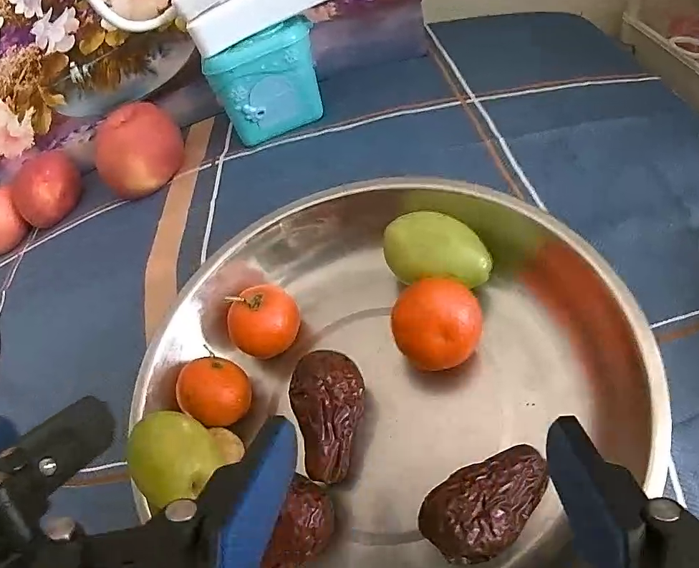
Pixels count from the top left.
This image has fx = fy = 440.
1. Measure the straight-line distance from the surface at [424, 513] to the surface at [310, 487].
Approx. 45 mm.
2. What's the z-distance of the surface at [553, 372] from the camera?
Approx. 175 mm.
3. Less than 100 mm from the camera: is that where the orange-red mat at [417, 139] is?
No orange-red mat in view.
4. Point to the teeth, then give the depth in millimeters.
Not in this picture.
